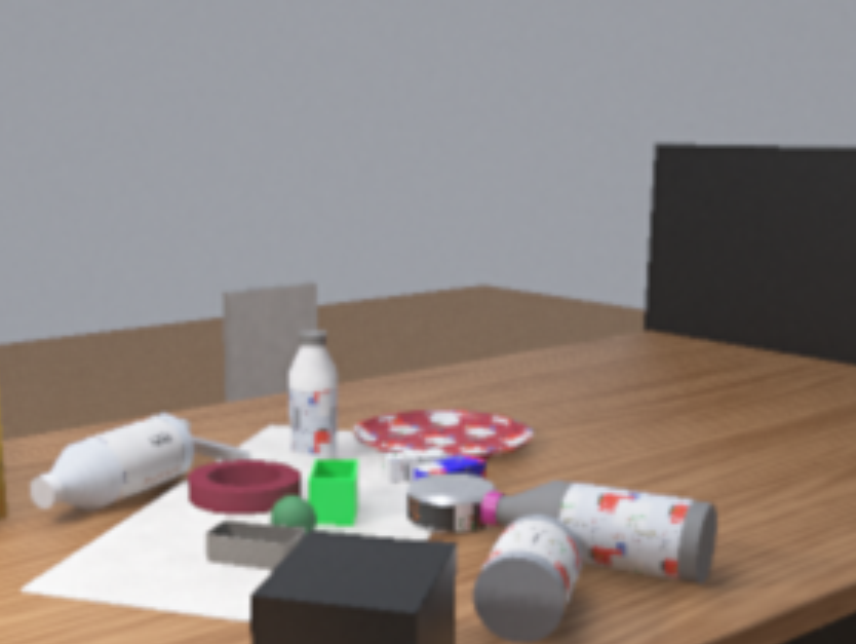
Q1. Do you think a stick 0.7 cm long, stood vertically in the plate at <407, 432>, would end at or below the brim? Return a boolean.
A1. True

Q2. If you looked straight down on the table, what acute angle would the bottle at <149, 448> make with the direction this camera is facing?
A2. 26 deg.

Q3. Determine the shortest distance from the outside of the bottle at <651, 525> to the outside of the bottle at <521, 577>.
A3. 1.2 cm.

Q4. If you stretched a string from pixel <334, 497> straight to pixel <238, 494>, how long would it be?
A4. 9.7 cm.

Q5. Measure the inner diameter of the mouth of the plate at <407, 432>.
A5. 19.8 cm.

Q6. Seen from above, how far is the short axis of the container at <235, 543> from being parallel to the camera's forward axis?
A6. 16 deg.

